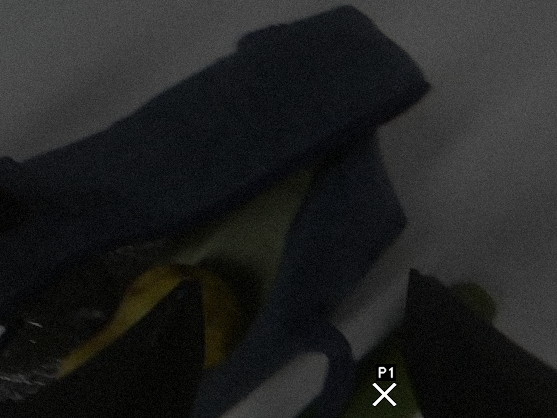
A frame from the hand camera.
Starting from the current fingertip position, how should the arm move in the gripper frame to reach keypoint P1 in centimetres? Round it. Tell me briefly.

Estimate: 5 centimeters right, 14 centimeters down and 10 centimeters forward.

